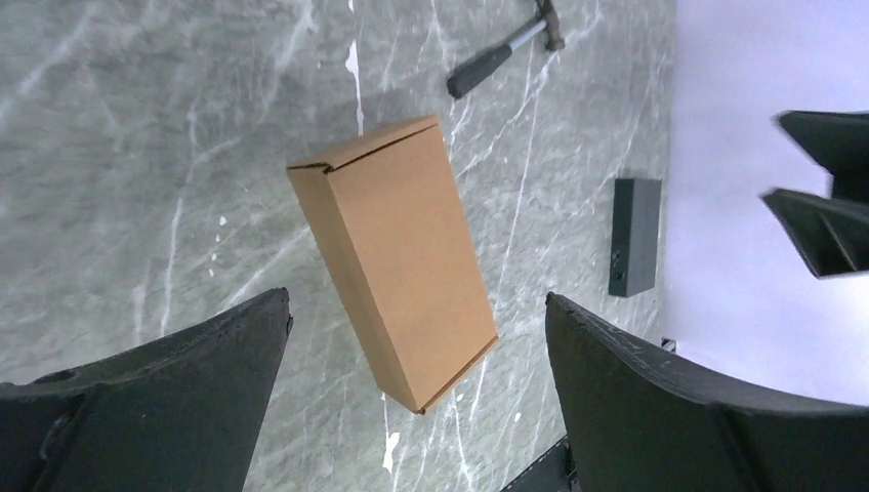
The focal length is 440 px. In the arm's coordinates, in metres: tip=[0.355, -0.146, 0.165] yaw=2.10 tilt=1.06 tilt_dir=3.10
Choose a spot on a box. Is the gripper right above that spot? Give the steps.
Box: pixel (375, 189)
Spot straight below the gripper: (240, 265)
Gap right in the image ≈ 0.059 m
Gap up in the image ≈ 0.045 m
Image right, in the arm's axes = (cos(yaw), sin(yaw)) = (cos(2.10), sin(2.10)) = (-0.505, 0.863)
Image up, in the arm's axes = (-sin(yaw), cos(yaw)) = (-0.863, -0.505)
Move = gap right × image right + gap up × image up = 0.059 × (-0.505, 0.863) + 0.045 × (-0.863, -0.505) = (-0.069, 0.028) m
Goal = tip + move = (0.355, -0.146) + (-0.069, 0.028) = (0.286, -0.118) m
Distance to move = √((-0.069)² + 0.028²) = 0.074 m
Lined up (within 0.02 m)? 0.074 ≥ 0.02, so no
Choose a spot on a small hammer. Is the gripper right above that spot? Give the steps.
Small hammer: pixel (474, 72)
Spot straight below the gripper: (240, 265)
Gap right in the image ≈ 0.184 m
Gap up in the image ≈ 0.150 m
Image right, in the arm's axes = (cos(yaw), sin(yaw)) = (cos(2.10), sin(2.10)) = (-0.505, 0.863)
Image up, in the arm's axes = (-sin(yaw), cos(yaw)) = (-0.863, -0.505)
Move = gap right × image right + gap up × image up = 0.184 × (-0.505, 0.863) + 0.150 × (-0.863, -0.505) = (-0.222, 0.083) m
Goal = tip + move = (0.355, -0.146) + (-0.222, 0.083) = (0.133, -0.063) m
Distance to move = √((-0.222)² + 0.083²) = 0.237 m
Lined up (within 0.02 m)? 0.237 ≥ 0.02, so no
